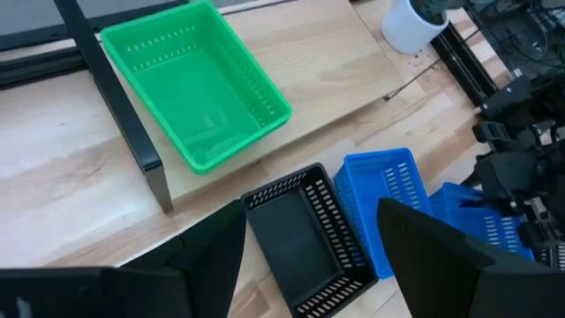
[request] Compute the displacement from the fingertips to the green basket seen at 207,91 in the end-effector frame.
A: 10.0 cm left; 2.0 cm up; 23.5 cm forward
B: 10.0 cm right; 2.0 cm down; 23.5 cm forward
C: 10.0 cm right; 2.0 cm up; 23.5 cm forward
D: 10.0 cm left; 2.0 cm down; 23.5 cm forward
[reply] A
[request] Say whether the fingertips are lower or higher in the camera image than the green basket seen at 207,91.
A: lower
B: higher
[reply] A
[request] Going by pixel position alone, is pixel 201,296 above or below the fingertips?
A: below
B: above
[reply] A
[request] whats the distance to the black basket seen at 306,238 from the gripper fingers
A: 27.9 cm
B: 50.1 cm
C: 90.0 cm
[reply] A
